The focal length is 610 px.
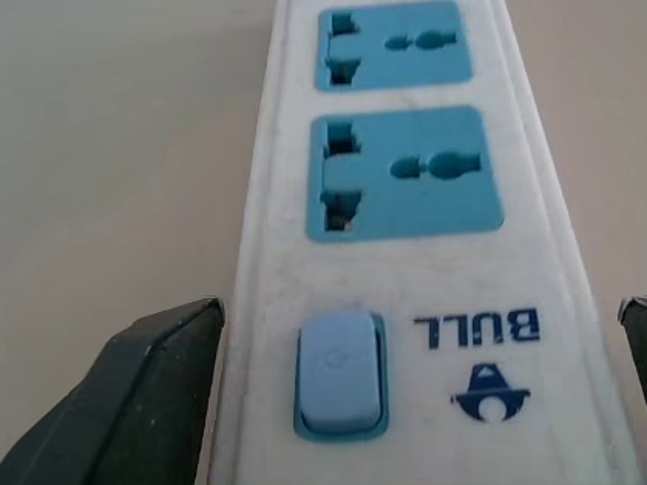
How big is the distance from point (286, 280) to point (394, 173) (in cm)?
3.1

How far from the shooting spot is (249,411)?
79 millimetres

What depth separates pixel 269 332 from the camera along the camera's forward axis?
0.087 m

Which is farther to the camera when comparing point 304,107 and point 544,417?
point 304,107

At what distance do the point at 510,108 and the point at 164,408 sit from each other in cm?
8.1

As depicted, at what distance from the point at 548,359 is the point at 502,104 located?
0.181ft

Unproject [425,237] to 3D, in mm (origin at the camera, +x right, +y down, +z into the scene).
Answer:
(16, -1, 97)

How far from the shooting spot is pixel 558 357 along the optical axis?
0.264 ft

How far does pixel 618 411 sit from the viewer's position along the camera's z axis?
75 millimetres

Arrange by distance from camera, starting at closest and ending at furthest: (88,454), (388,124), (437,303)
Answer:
(88,454) < (437,303) < (388,124)

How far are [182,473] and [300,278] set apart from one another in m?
0.032

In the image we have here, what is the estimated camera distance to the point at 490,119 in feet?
0.371

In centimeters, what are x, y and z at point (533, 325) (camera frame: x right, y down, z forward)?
(3.0, 1.2, 8.4)

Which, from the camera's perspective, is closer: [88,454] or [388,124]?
[88,454]

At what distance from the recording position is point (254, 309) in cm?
9.0

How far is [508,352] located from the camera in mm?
81

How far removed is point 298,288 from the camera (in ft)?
0.299

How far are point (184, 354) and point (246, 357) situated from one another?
0.010m

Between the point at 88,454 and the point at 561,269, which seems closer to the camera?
the point at 88,454

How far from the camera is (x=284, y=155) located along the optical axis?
113 millimetres

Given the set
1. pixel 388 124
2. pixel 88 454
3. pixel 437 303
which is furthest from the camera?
pixel 388 124

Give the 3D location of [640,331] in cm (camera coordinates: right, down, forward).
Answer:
(4.9, 1.4, 9.0)
